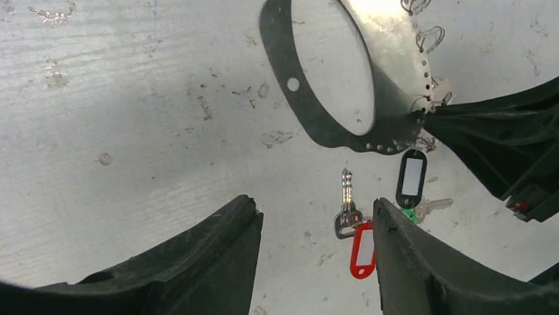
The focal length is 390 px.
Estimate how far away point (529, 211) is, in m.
0.256
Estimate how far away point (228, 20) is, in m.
0.236
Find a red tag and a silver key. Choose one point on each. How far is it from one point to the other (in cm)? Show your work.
Red tag: pixel (364, 256), depth ≈ 31.3 cm
Silver key: pixel (426, 206), depth ≈ 33.6 cm
Offset across the image ≈ 6.6 cm
Depth offset = 33.6 - 31.3 = 2.3 cm
Distance = √(offset across the image² + depth offset²) = √(6.6² + 2.3²) = 7.0 cm
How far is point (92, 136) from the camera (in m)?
0.211
